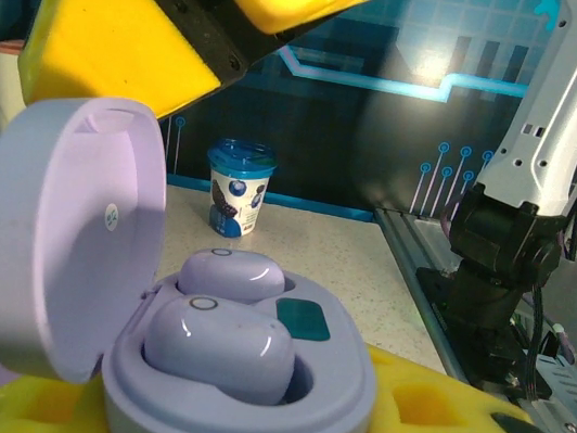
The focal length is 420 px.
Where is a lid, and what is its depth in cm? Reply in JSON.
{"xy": [66, 243], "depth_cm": 6.5}
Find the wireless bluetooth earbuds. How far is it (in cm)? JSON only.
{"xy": [218, 346], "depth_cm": 5.3}
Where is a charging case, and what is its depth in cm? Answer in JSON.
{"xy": [245, 417], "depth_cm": 4.7}
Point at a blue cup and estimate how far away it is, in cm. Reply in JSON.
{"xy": [240, 187], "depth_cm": 52.1}
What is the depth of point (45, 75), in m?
0.09
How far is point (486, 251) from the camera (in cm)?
39.2
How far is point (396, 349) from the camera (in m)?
0.40
